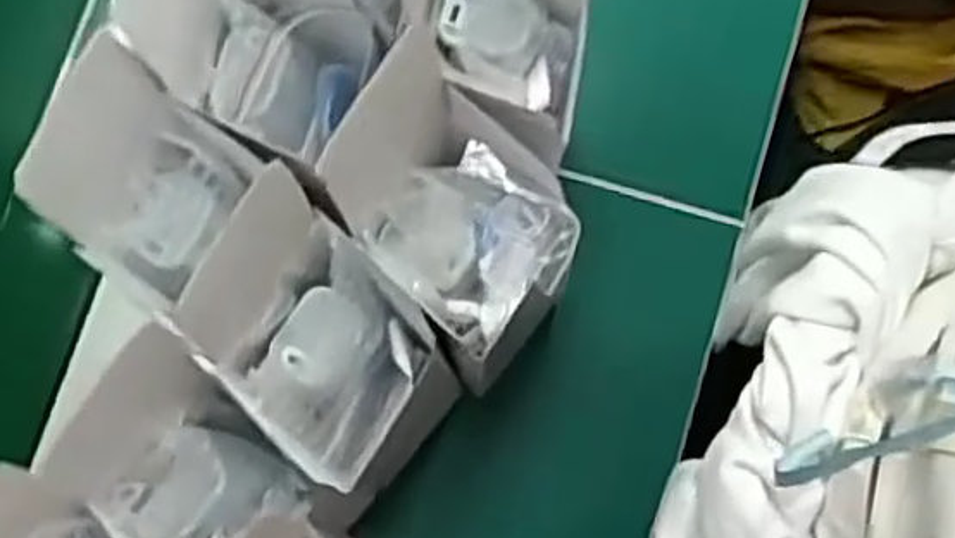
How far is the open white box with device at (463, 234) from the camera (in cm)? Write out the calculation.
Edge pixels: (365, 87), (540, 320)
Real span ≈ 11.9 cm
Apparent span = √((540 − 365)² + (320 − 87)²) = 291 px
Focal length ≈ 1100 px
Depth = focal length × real span / apparent span = 1100 × 11.9 / 291 = 45.0 cm
